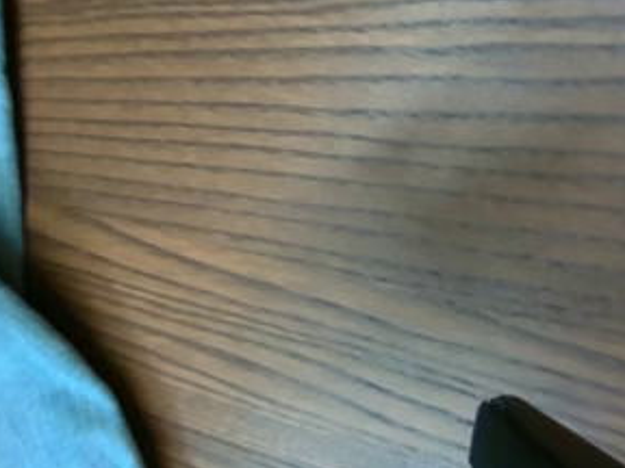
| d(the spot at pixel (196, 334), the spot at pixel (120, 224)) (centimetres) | 4.9 |
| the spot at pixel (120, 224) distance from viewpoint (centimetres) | 25.7 |
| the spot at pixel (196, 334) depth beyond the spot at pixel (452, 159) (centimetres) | 4.2 |
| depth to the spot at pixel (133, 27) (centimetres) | 23.6 |
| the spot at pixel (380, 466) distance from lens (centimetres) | 24.7 |
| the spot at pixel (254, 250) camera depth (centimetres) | 24.3 |
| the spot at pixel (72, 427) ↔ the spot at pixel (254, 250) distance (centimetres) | 9.5 |
